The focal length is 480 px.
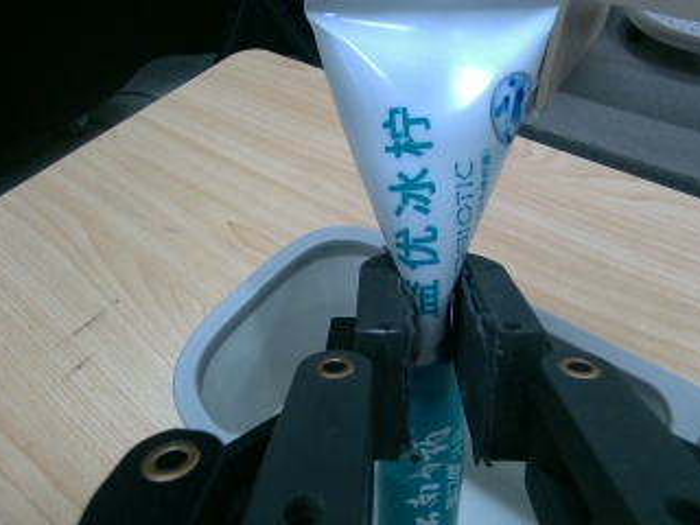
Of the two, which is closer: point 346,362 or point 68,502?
point 346,362

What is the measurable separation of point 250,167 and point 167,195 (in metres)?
0.060

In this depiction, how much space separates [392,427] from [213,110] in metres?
0.373

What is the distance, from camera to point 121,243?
12.35 inches

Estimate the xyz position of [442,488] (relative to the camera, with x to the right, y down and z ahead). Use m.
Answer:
(0.022, 0.052, 0.108)

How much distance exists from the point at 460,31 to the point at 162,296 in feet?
0.831

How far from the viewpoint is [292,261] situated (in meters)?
0.144

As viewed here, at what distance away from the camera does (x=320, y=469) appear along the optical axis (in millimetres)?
53

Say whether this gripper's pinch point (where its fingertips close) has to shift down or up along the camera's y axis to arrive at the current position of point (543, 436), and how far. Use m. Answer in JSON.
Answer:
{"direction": "down", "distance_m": 0.019}

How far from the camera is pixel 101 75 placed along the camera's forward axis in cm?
131.9

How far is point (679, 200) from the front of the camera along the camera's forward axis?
29.3 centimetres

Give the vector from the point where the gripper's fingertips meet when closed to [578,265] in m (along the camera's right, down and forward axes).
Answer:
(0.117, -0.005, 0.158)

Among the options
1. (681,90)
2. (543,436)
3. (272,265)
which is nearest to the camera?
(543,436)

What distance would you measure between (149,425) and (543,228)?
24.5 cm

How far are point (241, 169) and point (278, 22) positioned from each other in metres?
1.080

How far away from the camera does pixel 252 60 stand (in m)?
0.446

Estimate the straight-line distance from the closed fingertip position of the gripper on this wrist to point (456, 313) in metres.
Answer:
0.020

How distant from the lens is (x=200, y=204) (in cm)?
33.0

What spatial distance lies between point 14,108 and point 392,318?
1433 mm

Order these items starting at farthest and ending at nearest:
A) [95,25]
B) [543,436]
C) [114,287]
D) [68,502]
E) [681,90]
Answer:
[681,90]
[95,25]
[114,287]
[68,502]
[543,436]

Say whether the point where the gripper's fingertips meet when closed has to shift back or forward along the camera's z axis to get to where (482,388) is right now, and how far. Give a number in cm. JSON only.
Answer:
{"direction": "back", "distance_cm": 3.4}

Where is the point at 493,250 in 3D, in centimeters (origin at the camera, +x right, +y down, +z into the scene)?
(8.7, -0.7, 28.3)

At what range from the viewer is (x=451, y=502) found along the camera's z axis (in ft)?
0.369

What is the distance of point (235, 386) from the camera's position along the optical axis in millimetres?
144

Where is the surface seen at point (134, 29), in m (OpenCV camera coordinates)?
(-0.573, -0.624, 1.311)

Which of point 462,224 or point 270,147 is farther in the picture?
point 270,147

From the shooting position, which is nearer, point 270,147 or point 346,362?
point 346,362
